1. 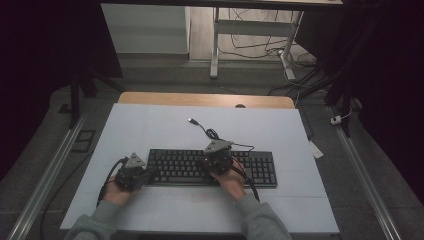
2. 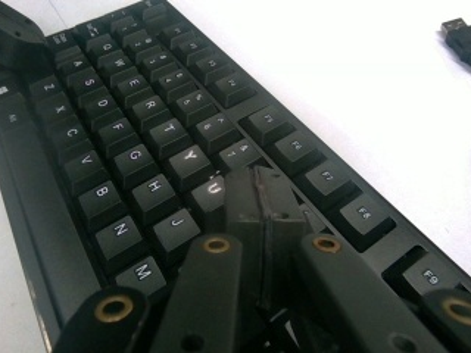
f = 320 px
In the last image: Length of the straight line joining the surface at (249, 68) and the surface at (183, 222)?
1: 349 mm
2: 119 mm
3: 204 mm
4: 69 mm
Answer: 2: 119 mm
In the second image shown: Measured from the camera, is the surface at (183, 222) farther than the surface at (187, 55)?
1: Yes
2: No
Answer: 2: No
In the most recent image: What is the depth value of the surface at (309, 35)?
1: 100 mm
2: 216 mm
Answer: 2: 216 mm
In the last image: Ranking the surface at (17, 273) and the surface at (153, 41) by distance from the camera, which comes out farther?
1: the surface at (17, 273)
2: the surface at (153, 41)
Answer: 2: the surface at (153, 41)
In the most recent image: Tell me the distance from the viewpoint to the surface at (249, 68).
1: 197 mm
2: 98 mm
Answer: 1: 197 mm
